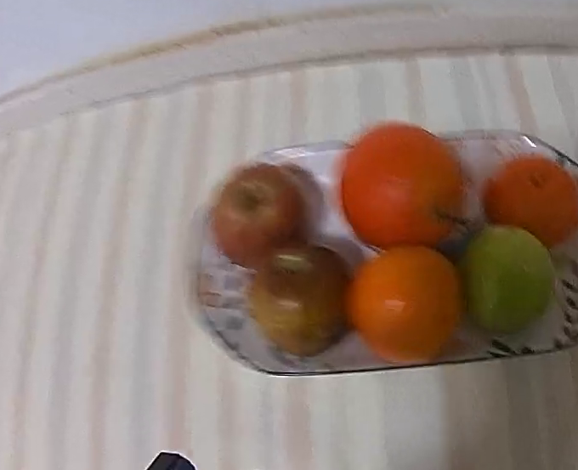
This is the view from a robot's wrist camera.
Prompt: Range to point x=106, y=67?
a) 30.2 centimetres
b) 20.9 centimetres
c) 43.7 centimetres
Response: c

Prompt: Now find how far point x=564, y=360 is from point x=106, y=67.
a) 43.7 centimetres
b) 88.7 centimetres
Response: a

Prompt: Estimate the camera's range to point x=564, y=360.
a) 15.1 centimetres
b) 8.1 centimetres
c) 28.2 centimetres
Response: c

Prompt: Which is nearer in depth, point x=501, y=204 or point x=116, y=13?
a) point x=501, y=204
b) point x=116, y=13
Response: a

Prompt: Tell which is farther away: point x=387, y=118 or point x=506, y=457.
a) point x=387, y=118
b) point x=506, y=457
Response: a

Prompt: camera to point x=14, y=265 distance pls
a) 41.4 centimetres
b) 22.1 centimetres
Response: a

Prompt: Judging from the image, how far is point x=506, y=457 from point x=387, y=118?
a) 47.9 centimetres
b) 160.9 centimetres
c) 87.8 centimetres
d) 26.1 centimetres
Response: d

